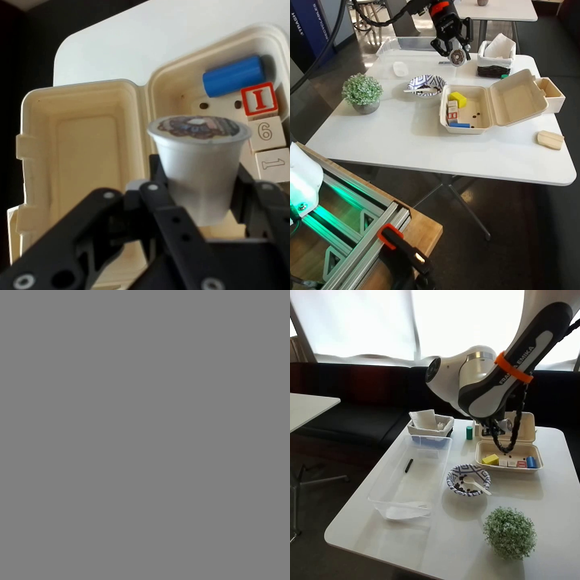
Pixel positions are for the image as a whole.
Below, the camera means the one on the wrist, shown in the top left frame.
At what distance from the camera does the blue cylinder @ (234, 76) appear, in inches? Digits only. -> 12.3
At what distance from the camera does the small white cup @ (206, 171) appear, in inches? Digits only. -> 5.2
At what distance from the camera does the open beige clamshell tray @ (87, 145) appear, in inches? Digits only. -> 14.7
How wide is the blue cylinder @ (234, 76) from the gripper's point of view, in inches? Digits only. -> 1.2
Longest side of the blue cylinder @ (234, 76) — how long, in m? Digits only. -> 0.063
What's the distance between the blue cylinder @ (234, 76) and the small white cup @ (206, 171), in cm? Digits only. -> 21.3
